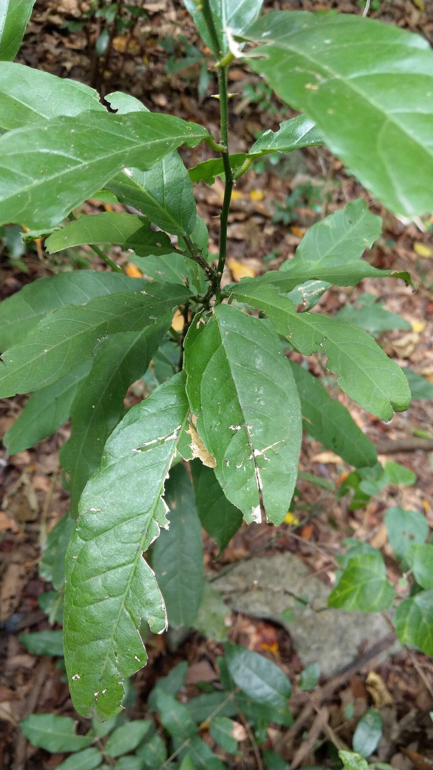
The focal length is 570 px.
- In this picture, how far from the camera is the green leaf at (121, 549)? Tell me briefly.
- About 293 millimeters from the camera.
